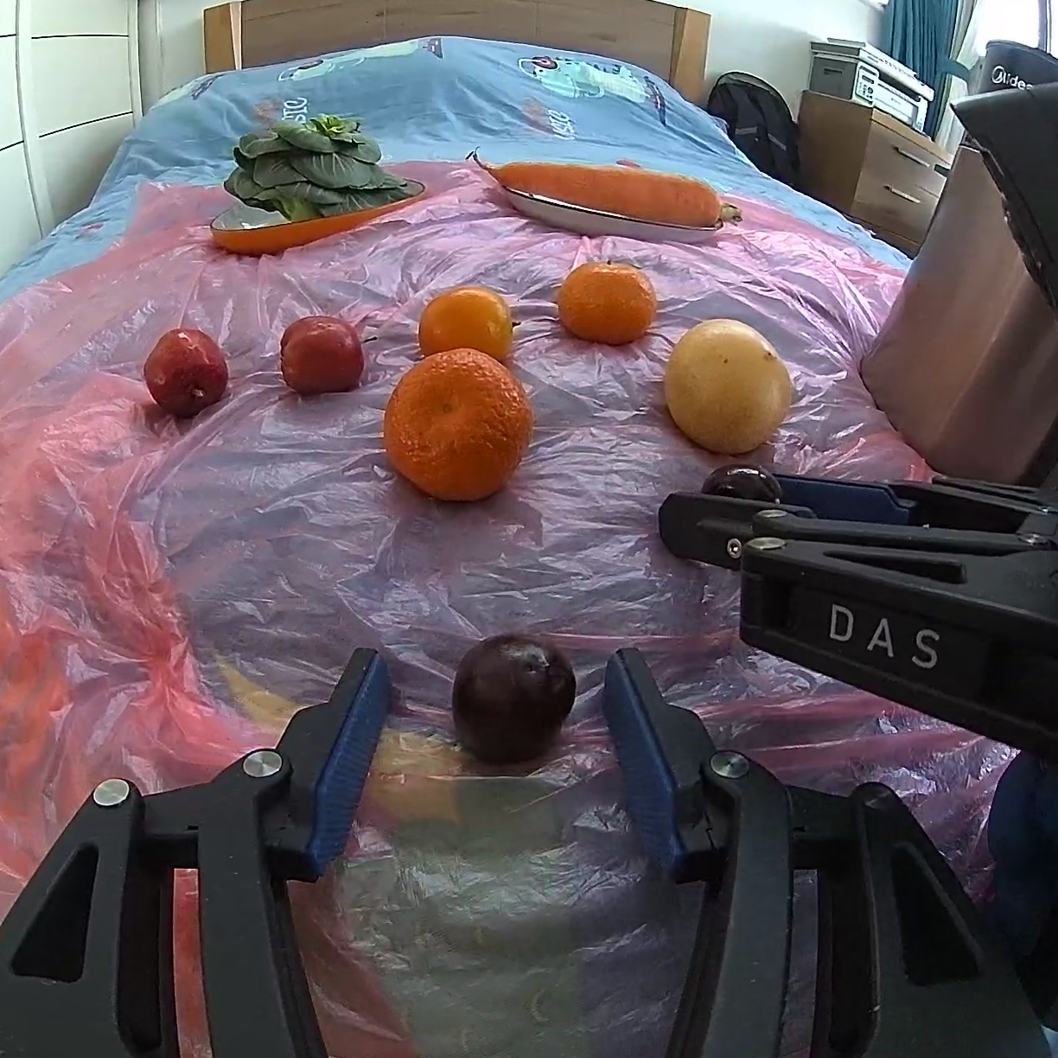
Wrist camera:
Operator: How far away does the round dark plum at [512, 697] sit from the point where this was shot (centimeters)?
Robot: 10.3 cm.
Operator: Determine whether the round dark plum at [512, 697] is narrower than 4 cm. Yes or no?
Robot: Yes.
